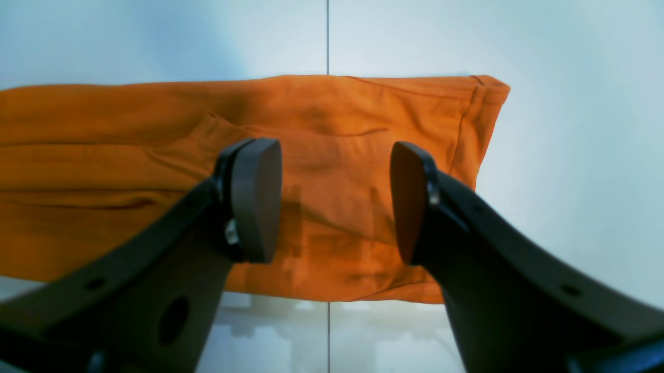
What is the depth value of the point at (178, 145)? No need to be exact. Don't use digits.
Answer: Nineteen centimetres.
I want to know how far the point at (178, 145) is from the point at (448, 99). No need to be exact. Don't use digits.
Answer: Nineteen centimetres.
Which is nearer in depth, the point at (50, 48) or the point at (442, 190)?
Answer: The point at (442, 190).
Compute the depth of the point at (448, 99) in camera coordinates. No need to be exact. Don't use digits.
Answer: Nineteen centimetres.
